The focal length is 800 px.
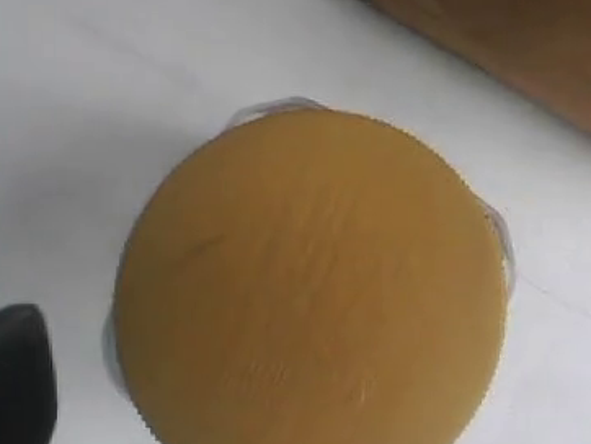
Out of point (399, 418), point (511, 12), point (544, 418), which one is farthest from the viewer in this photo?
point (544, 418)

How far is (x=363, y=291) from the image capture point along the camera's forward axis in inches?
7.52

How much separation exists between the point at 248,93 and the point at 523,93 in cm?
12.0

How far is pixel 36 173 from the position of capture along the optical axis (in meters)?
0.355

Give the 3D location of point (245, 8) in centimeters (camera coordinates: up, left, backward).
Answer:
(9.6, 2.2, -36.0)

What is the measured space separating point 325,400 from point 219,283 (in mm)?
37

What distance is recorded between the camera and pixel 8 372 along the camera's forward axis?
0.113 m

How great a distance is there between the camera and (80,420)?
346 millimetres

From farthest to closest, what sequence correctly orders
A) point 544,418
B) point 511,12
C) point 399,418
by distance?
point 544,418
point 511,12
point 399,418

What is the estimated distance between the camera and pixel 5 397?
0.112 metres

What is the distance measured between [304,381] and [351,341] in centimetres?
1.4

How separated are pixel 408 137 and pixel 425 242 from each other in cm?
2.6

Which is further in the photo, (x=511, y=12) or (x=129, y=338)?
(x=511, y=12)

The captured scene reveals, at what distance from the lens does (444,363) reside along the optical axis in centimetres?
18.9

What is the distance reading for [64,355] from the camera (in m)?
0.348

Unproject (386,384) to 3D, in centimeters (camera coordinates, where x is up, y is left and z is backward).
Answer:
(-3.8, -2.1, -18.9)

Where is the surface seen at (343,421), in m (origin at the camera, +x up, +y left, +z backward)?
(-0.046, -0.011, -0.189)

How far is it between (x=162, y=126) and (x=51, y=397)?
0.239 meters

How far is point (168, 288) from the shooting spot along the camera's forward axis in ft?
0.632

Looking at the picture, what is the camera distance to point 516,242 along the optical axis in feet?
1.144

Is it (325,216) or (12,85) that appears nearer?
(325,216)

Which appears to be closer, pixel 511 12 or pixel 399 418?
pixel 399 418

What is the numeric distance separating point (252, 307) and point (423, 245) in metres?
0.043
